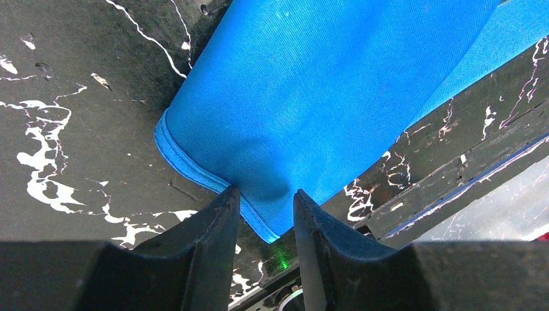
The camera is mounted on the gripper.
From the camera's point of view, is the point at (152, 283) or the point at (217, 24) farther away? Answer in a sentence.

Of the point at (217, 24) and the point at (152, 283), the camera is farther from the point at (217, 24).

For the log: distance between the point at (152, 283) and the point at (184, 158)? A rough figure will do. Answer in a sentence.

The direct distance between the point at (152, 283) and the point at (184, 158) works out to 8 centimetres.

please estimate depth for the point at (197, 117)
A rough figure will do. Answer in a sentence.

The camera sees the point at (197, 117) at a depth of 11 centimetres.

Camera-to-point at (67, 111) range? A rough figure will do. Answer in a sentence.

In this image, the depth of the point at (67, 111) is roughly 12 centimetres.

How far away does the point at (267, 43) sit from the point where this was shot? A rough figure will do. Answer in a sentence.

The point at (267, 43) is at a depth of 10 centimetres.

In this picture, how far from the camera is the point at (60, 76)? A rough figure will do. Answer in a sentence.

Seen from the camera, the point at (60, 76) lies at a depth of 11 centimetres.

